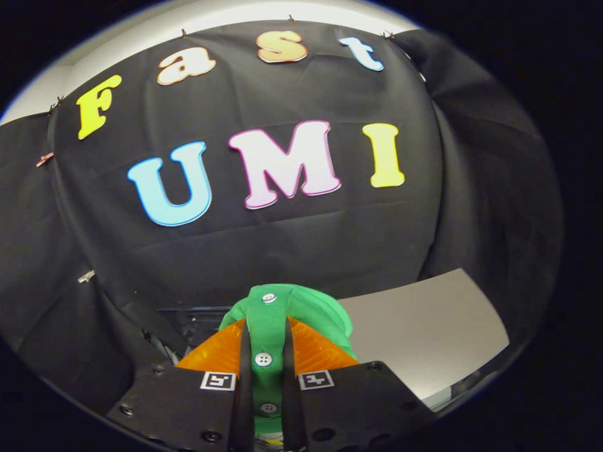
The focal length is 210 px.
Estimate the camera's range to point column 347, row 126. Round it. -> That's 68cm.
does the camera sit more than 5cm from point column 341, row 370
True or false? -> true
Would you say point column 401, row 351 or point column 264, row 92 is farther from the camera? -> Point column 264, row 92, it's more distant.
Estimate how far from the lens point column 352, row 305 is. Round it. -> Estimated at 38cm.
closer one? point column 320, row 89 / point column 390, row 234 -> It looks like point column 320, row 89 is nearer.
